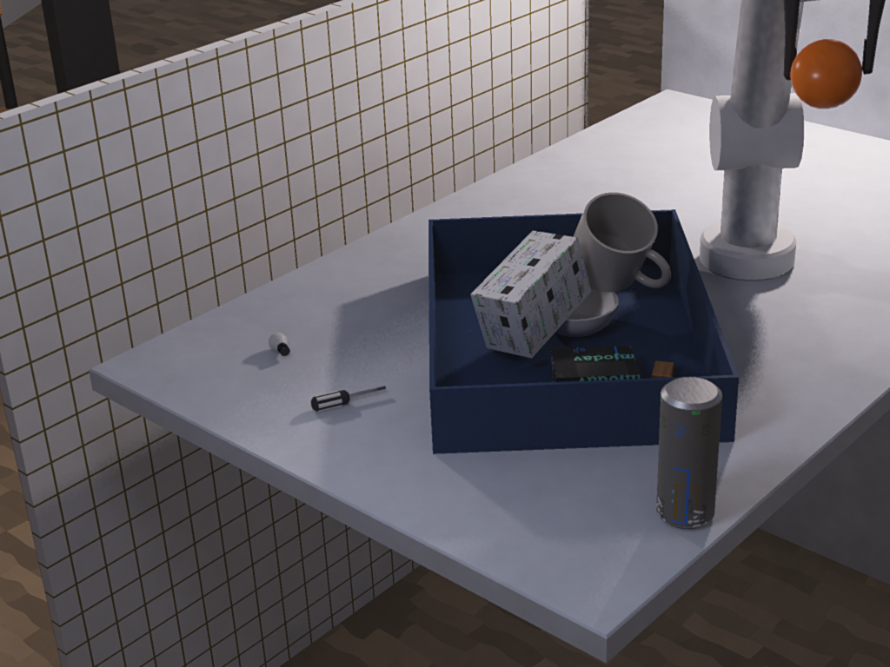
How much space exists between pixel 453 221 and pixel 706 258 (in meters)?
0.312

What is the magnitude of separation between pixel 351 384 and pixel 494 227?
310 millimetres

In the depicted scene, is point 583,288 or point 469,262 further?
point 469,262

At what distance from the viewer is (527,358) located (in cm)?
157.9

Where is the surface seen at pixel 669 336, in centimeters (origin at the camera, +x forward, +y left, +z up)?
(160.9, -25.2, -0.3)

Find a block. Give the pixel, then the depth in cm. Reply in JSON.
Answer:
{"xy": [663, 369], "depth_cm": 152.0}

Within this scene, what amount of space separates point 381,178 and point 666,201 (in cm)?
44.3

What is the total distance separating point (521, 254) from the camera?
5.131ft

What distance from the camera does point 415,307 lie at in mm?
1700

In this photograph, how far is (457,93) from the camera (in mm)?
2213

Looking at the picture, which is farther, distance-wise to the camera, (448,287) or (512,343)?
(448,287)

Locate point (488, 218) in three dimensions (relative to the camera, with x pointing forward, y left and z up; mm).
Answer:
(1735, -53, 140)

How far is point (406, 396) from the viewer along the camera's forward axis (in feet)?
5.000

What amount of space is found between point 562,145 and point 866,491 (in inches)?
31.27

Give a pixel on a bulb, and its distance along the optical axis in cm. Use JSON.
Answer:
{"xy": [279, 344], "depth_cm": 160.3}

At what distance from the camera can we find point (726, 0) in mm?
2197

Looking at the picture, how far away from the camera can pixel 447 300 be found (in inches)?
67.17

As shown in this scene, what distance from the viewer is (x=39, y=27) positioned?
5.525 meters

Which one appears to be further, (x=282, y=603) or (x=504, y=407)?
(x=282, y=603)
